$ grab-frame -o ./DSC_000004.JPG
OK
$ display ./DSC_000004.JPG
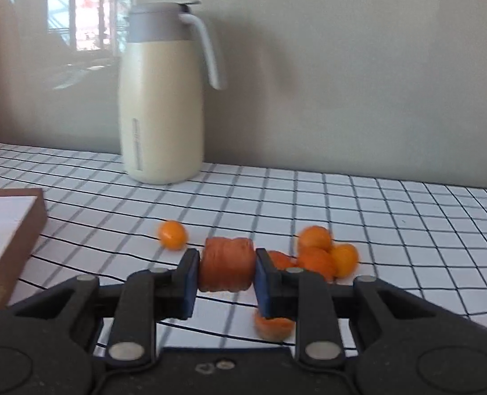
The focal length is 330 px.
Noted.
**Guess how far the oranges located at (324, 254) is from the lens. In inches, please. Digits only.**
12.1

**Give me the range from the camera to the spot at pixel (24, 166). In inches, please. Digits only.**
21.3

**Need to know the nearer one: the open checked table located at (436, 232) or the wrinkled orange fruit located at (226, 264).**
wrinkled orange fruit

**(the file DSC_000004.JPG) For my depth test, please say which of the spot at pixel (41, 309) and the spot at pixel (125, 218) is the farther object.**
spot at pixel (125, 218)

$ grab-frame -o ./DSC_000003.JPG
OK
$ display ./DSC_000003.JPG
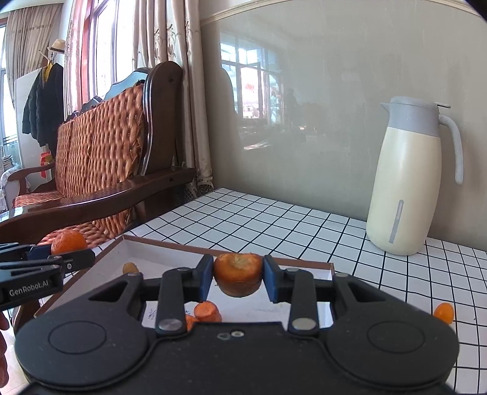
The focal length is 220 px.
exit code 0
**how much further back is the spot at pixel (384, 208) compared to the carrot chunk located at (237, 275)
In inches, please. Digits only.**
8.3

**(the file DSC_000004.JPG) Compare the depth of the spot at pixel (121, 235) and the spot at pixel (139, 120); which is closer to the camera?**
spot at pixel (121, 235)

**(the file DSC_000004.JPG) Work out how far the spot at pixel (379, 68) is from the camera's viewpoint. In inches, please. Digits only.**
19.8

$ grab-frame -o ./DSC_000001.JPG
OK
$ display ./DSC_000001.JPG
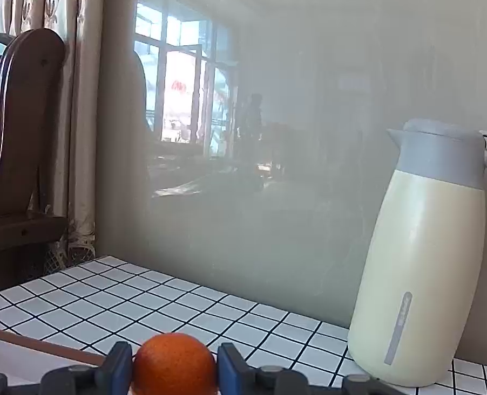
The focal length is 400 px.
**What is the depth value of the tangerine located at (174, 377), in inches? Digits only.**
4.5

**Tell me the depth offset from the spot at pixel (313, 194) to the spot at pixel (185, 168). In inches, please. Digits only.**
3.3

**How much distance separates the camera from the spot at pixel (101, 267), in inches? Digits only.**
23.9

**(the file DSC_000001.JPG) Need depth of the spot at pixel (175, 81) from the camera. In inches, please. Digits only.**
24.9

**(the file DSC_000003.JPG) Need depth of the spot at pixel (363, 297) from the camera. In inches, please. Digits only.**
2.8

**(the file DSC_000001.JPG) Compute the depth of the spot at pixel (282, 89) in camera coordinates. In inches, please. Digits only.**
22.2

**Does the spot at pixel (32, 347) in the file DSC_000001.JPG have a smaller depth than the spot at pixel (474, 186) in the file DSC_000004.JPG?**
yes

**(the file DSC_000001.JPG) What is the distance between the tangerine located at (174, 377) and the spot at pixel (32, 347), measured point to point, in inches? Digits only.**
9.6

